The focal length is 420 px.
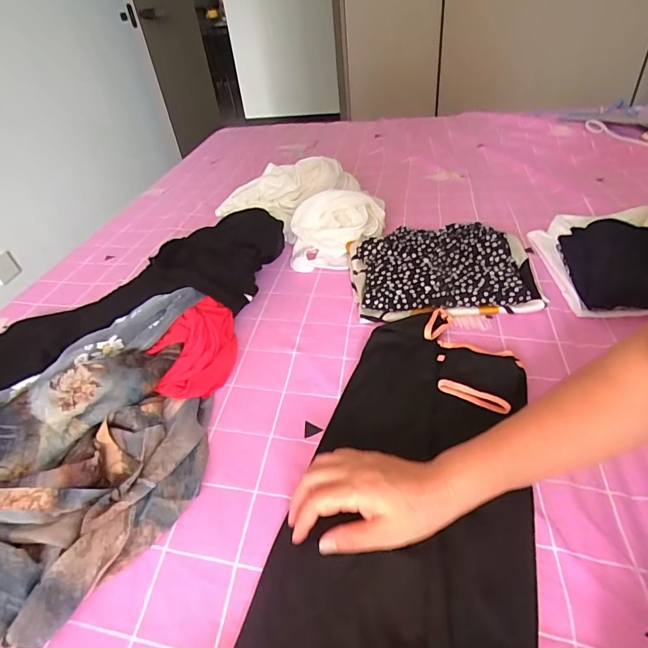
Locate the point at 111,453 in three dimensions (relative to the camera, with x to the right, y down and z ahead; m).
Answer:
(-0.251, 0.153, 0.496)

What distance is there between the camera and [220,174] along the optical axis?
141.3 cm

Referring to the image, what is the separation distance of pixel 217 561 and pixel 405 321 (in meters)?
0.400

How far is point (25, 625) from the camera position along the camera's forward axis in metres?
0.360

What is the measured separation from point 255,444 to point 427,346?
0.275m

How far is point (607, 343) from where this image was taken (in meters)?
0.610

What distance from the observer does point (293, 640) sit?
35.3 centimetres

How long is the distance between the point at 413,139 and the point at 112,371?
133.1 cm

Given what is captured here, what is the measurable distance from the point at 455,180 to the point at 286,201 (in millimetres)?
483

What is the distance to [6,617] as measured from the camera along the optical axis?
0.367 metres

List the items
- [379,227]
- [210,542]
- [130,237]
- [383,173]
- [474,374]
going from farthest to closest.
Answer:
[383,173]
[130,237]
[379,227]
[474,374]
[210,542]

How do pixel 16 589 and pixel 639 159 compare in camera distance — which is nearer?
pixel 16 589

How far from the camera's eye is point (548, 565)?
408mm

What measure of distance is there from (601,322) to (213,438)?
596mm

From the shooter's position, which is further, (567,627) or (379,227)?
(379,227)

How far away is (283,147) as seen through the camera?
1572 mm

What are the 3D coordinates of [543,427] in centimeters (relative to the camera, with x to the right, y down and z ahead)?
(19.5, 9.2, 37.3)

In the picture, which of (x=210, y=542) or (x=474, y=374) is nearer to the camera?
(x=210, y=542)

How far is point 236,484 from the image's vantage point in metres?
0.490

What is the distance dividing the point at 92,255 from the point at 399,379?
2.573 feet

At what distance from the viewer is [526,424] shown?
381 millimetres

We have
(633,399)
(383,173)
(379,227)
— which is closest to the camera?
(633,399)

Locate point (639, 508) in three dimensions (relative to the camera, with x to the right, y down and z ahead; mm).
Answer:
(340, 199, 453)
